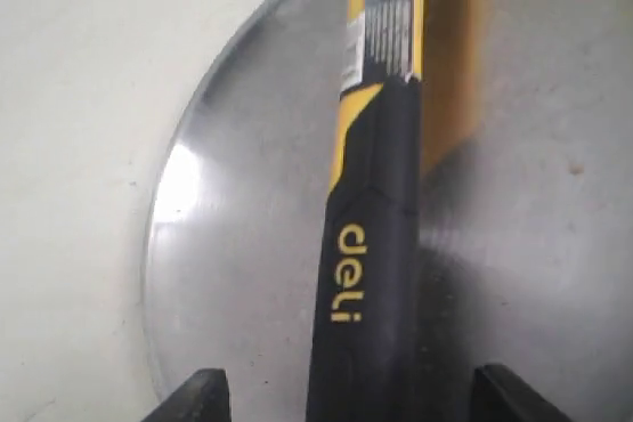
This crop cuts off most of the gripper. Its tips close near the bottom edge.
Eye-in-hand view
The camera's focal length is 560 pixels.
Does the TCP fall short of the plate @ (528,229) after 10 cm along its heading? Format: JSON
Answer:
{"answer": false}
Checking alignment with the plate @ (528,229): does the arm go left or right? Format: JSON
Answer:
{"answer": "right"}
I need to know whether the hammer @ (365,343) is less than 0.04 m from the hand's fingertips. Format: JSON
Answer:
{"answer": true}
